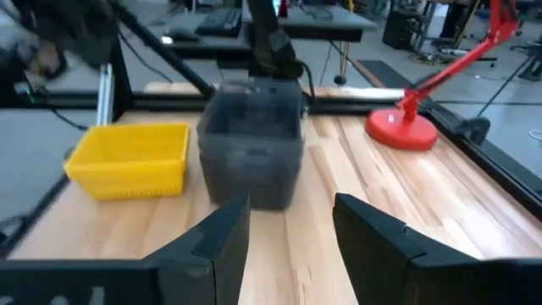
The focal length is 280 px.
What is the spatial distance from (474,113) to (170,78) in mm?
2956

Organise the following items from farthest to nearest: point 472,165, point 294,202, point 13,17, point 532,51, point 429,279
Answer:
point 532,51
point 472,165
point 294,202
point 13,17
point 429,279

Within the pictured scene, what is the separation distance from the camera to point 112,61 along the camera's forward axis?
0.569 meters

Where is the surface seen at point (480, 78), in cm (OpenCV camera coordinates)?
(272.8, -98.2, 350.0)

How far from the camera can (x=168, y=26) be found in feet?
3.167

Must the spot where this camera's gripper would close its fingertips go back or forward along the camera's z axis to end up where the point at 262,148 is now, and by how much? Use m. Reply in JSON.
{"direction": "forward", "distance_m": 0.224}

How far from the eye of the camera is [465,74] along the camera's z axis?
3628 millimetres

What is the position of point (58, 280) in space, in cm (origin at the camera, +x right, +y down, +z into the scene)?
(-2.6, 1.6, 3.4)

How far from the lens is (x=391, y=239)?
0.222ft

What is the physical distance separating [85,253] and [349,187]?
38.5 centimetres

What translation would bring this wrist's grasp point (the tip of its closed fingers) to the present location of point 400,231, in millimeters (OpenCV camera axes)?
(24, 2, -38)

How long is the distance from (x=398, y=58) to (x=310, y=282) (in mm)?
4500

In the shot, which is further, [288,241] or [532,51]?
[532,51]

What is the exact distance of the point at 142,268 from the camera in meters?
0.034

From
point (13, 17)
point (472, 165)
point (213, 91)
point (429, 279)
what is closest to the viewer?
point (429, 279)

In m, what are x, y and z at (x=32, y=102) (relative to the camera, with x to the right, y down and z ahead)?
(-0.540, -0.118, 0.620)

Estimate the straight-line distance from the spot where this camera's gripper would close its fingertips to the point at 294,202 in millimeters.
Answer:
316

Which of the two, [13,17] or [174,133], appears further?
[174,133]

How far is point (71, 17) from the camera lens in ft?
0.903

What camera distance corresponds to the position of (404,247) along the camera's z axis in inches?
2.49

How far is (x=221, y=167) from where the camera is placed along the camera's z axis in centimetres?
35.5

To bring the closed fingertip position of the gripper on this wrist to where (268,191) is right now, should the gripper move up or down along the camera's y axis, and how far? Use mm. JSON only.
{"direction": "down", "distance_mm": 33}

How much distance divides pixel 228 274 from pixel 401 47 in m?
5.279

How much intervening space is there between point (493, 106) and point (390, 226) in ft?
11.769

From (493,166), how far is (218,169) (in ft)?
1.631

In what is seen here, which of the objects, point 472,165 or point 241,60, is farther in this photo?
point 241,60

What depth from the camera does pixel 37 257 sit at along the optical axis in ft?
1.068
